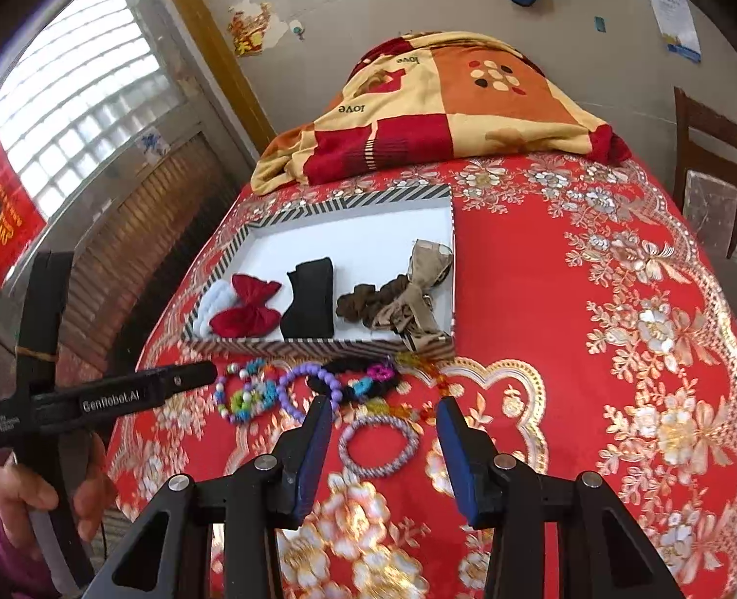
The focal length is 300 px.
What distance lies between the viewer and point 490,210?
13.90 inches

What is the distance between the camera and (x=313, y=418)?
100 mm

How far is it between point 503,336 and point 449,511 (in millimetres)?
152

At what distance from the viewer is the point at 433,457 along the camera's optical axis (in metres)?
0.200

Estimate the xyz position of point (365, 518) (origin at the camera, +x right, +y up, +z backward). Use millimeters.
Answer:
(-3, -164, -183)

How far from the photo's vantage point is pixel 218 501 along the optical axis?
0.195ft

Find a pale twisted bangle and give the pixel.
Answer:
(378,445)

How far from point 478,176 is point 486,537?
0.449 m

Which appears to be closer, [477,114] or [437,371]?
[437,371]

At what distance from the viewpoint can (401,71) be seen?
0.564m

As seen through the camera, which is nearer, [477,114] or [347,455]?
[347,455]

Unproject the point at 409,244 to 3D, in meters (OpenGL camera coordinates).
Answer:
(0.048, 0.065, -0.350)

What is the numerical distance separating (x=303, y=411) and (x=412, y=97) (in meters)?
0.562

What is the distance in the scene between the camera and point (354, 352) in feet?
0.850

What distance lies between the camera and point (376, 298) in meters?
0.286

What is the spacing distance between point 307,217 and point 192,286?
0.816 ft

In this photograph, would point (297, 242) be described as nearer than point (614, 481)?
No

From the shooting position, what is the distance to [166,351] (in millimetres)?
392
